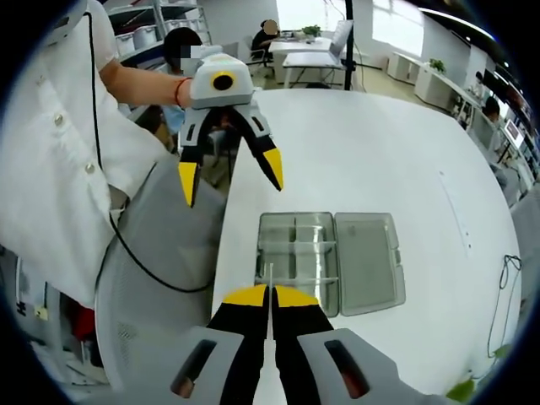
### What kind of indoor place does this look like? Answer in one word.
Office

### Can you tell how far the point located at <296, 257> is from the camera?
~28.1 cm.

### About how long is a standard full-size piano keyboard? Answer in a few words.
About 1.2 metres

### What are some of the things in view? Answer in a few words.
Grippers, a clear divided box, tables, people, plants

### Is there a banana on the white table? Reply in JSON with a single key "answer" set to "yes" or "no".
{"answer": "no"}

